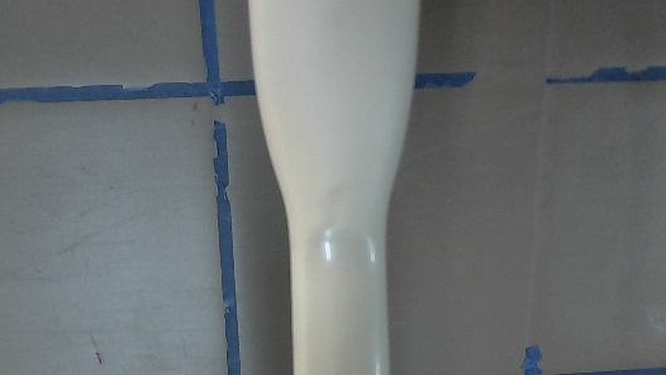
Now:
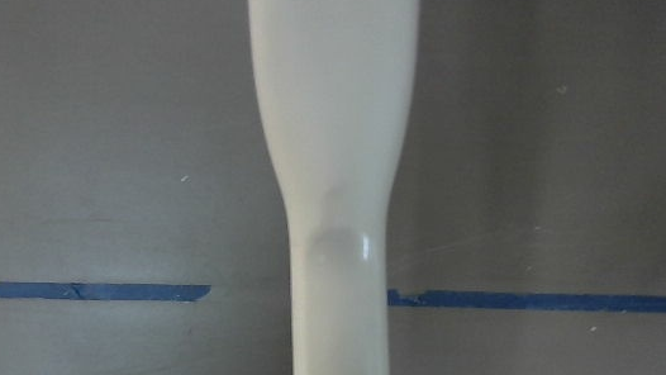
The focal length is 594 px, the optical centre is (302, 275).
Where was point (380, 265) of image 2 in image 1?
moved
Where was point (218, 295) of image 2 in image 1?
[480, 82]
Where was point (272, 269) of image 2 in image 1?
[527, 54]
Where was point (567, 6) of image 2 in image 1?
out of view
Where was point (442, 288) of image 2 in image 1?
[661, 67]
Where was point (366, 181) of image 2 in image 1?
moved
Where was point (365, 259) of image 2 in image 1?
moved
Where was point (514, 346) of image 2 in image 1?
out of view
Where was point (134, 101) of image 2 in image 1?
out of view
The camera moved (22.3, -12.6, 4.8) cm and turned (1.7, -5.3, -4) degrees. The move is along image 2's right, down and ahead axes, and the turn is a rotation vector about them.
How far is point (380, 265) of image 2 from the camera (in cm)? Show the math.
Same point in image 1: it moved, so can't triangulate
Depth by eye ≈ 14.6 cm
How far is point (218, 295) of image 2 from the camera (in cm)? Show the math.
Same point in image 1: (480, 82)
Lens distortion: small
Without the rotation = (480, 82) rotated by (-1.7, 5.3, 4) degrees = (553, 110)
Disparity in x = 553 − 218 = 335 px
Pixels from centre = 553 − 302 = 251 px
Depth = (focal length × move right − pixels from centre × move ahead) ÷ disparity = (594 × 22.3 − 251 × 4.8) ÷ 335 = (13246.2 − 1204.8) ÷ 335 = 12041.4 ÷ 335 = 35.9 cm
